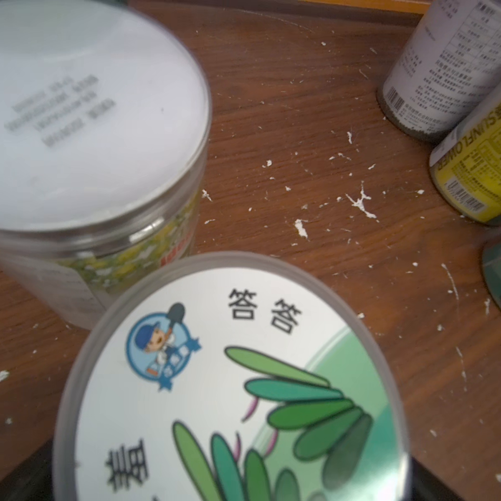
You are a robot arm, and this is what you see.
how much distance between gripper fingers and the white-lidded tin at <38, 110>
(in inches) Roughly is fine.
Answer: approximately 4 inches
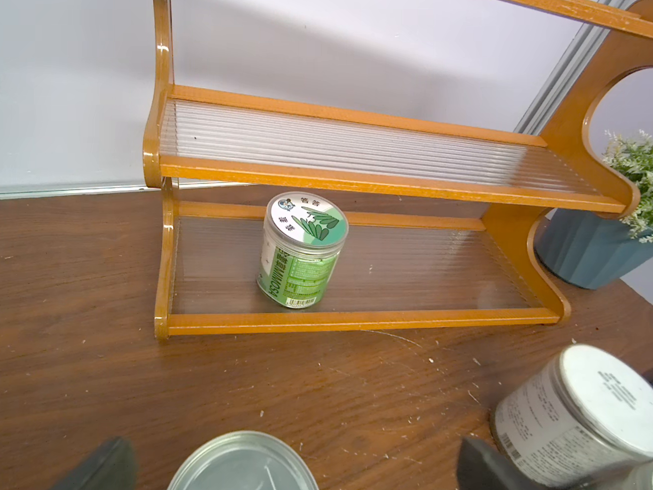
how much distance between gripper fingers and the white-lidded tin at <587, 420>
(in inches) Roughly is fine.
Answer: approximately 11 inches
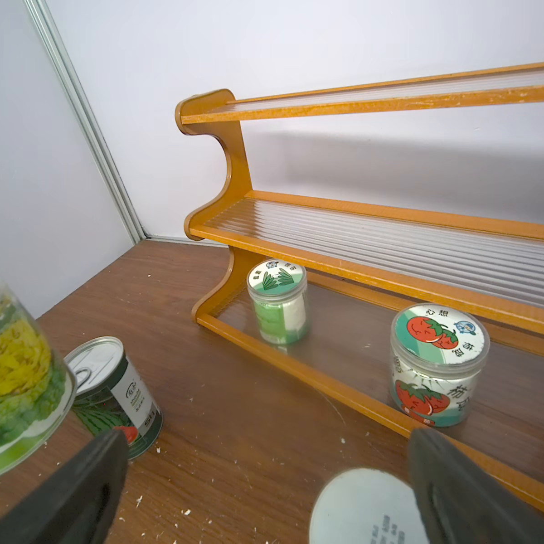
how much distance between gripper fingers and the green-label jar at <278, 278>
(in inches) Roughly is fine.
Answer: approximately 13 inches
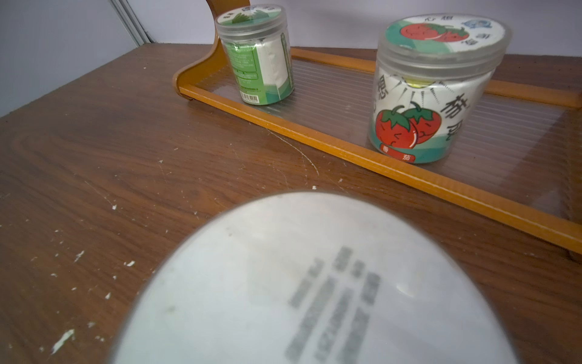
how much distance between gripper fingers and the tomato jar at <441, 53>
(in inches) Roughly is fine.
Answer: approximately 6 inches
